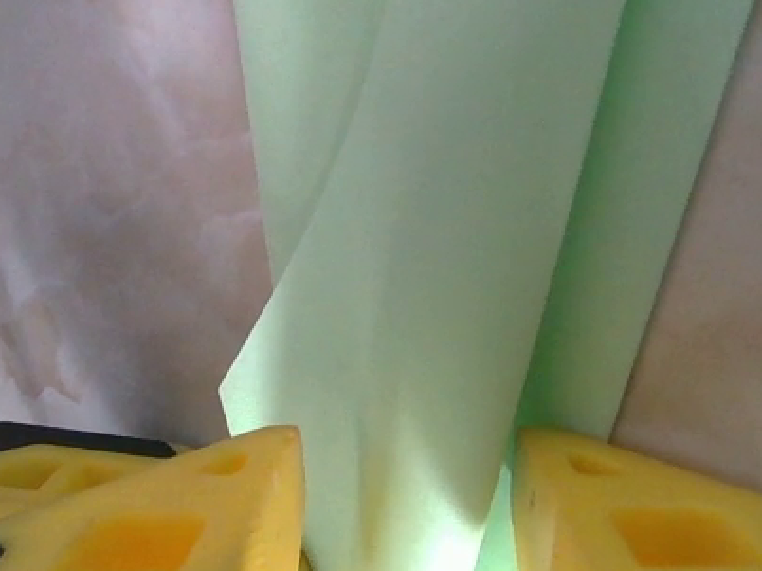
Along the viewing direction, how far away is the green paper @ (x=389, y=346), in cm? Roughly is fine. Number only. 9
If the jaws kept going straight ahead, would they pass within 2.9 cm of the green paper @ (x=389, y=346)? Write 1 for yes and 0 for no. 1
